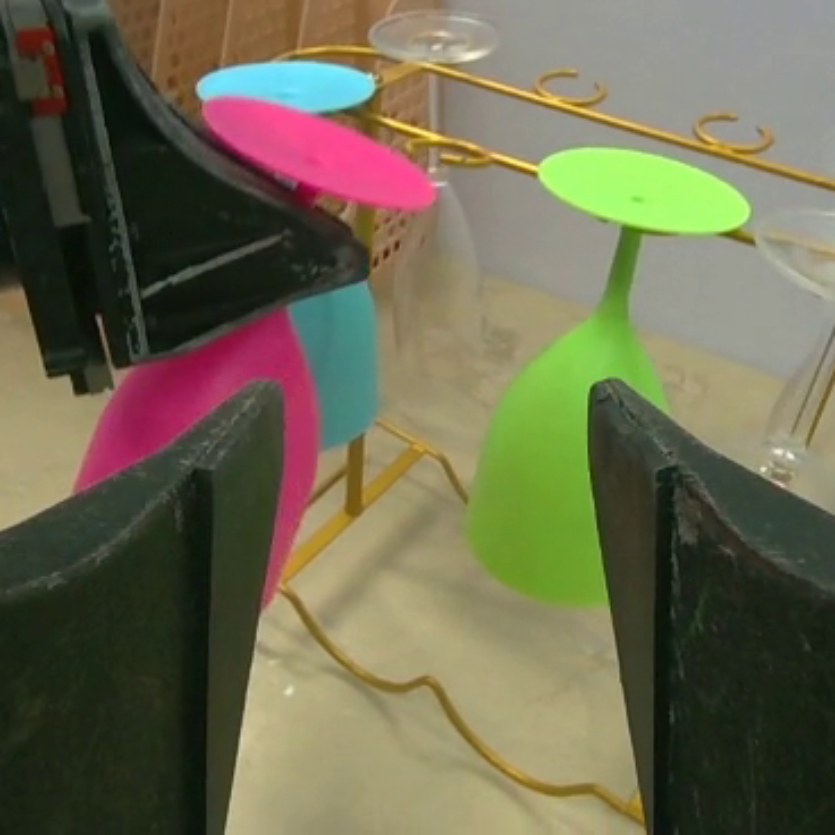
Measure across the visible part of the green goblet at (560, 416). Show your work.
Physical size ~ 18.1 cm
Endpoints: (500, 579), (657, 156)
Size in pixels = sqrt((657 - 500)**2 + (579 - 156)**2) = 451 px
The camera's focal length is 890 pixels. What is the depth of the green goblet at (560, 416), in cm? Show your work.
Distance = focal length * physical size / size in pixels = 890 * 18.1 / 451 = 35.7 cm
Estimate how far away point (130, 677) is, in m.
0.077
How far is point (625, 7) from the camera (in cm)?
72.5
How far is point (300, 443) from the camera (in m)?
0.297
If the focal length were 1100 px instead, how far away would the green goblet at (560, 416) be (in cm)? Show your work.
Distance = focal length * physical size / size in pixels = 1100 * 18.1 / 451 = 44.1 cm
